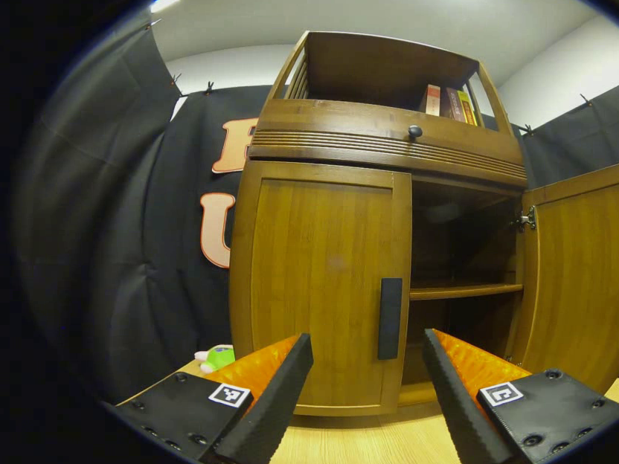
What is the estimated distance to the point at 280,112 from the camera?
38.4 centimetres

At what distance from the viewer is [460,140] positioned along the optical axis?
35.4 centimetres

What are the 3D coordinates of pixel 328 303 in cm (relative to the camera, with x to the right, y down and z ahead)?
(2.4, 11.6, 32.8)

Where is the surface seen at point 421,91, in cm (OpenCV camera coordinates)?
(37.5, -59.6, 65.8)

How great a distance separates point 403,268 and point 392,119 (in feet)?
0.991

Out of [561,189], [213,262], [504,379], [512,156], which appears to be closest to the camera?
[504,379]

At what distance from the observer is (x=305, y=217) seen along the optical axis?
13.61 inches

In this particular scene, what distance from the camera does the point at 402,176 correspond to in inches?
13.79

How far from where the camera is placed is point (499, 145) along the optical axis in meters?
0.344

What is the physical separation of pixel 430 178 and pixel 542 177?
1.112 m

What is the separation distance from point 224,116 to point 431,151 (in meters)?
0.985

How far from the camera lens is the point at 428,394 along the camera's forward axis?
1.132ft

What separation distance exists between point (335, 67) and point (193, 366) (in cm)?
118.6

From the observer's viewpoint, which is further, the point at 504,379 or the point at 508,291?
the point at 508,291

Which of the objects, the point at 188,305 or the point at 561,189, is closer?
the point at 561,189

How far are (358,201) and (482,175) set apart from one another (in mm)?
246

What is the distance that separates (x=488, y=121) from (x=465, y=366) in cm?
130.8

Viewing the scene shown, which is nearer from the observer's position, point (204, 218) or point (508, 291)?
point (508, 291)

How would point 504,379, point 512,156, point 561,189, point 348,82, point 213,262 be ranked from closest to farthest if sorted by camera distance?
point 504,379 < point 561,189 < point 512,156 < point 348,82 < point 213,262

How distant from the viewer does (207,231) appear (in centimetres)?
89.0

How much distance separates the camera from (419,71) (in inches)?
22.33

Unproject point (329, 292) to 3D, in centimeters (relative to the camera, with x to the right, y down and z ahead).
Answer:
(2.7, 9.8, 33.0)

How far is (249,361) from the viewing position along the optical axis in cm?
10.9
